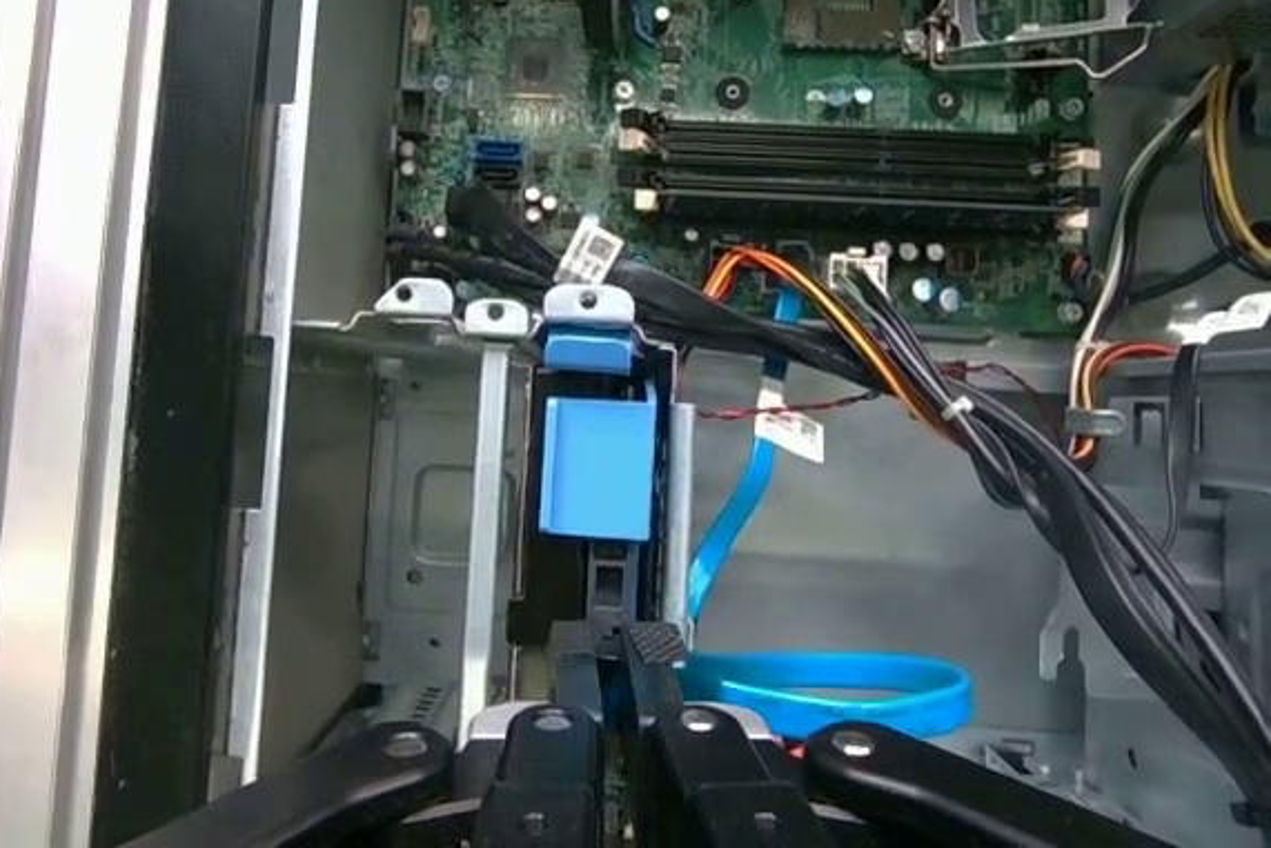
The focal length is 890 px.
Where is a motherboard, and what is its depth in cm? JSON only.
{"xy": [675, 36], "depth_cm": 31.9}
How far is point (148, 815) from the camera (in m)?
0.15
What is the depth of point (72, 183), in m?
0.35
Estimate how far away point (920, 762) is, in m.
0.10
